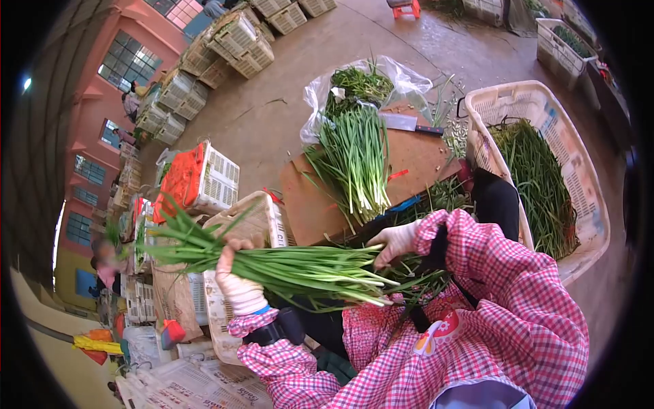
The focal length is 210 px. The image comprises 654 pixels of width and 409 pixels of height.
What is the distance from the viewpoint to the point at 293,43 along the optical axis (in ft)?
6.662

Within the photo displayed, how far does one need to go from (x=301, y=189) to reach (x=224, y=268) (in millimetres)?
510

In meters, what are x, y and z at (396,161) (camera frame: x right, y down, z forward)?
(0.251, -0.124, 0.648)

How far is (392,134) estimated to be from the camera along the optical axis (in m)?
0.686

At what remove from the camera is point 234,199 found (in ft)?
4.463

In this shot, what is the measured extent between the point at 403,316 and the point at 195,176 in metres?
1.201

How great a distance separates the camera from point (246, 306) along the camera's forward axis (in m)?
0.314

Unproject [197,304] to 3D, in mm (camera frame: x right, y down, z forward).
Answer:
(-720, 616, 967)

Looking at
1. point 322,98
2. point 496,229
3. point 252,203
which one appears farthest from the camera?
point 322,98

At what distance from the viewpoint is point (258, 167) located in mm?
1461

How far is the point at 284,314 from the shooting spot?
12.55 inches

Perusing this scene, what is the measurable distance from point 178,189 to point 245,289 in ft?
3.814

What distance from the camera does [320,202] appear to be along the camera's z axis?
0.725 m

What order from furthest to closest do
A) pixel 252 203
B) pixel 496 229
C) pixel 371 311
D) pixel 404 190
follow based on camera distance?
1. pixel 252 203
2. pixel 404 190
3. pixel 371 311
4. pixel 496 229

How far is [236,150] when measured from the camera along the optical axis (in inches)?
68.24

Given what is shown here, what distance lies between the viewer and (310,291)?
1.117 feet

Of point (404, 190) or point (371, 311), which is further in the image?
point (404, 190)

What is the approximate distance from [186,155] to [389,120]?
53.11 inches

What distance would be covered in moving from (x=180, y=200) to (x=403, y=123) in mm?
1294

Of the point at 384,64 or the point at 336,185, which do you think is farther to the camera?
the point at 384,64

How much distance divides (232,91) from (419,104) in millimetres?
2387

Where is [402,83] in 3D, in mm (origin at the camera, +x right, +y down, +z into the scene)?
(353, -496, 751)
